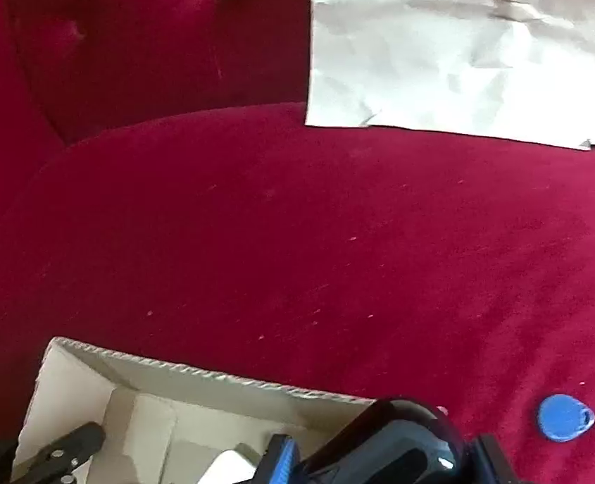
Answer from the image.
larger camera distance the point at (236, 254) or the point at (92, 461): the point at (236, 254)
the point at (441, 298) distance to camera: 252 millimetres
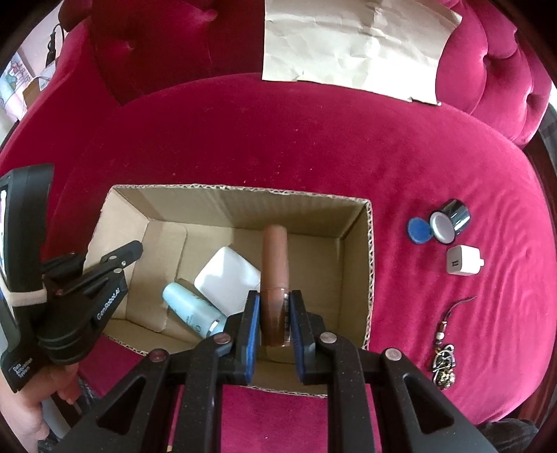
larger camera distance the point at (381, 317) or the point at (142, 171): the point at (142, 171)
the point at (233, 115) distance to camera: 245 millimetres
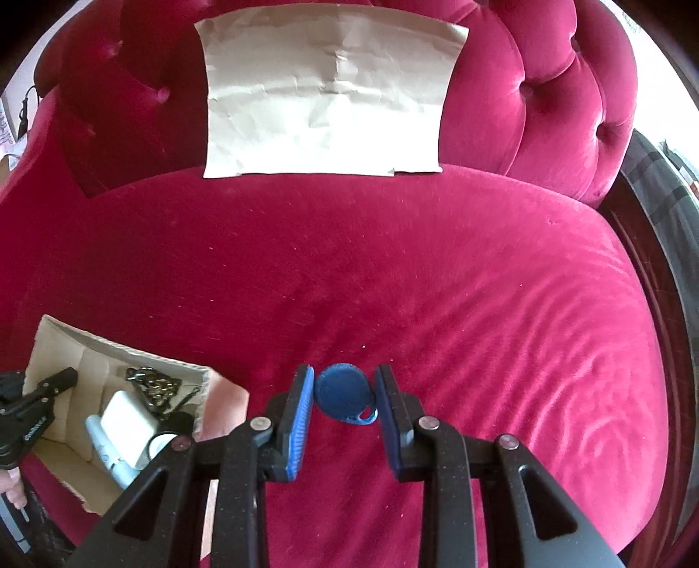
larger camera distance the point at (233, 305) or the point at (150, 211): the point at (150, 211)
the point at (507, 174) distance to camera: 334 millimetres
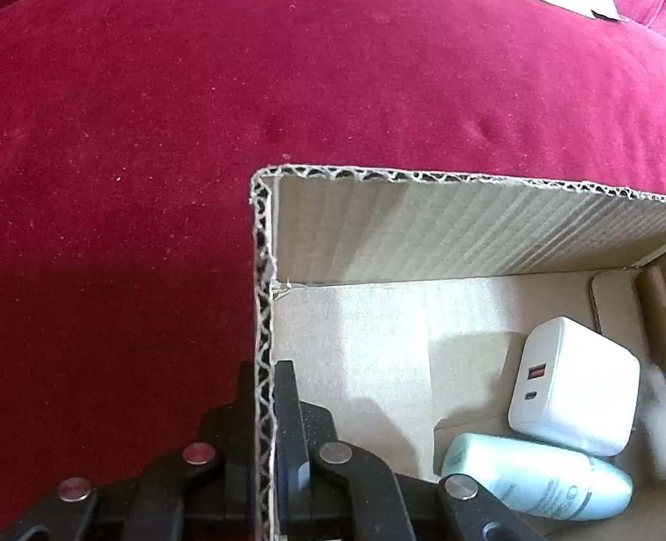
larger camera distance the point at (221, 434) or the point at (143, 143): the point at (143, 143)
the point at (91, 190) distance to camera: 148 millimetres
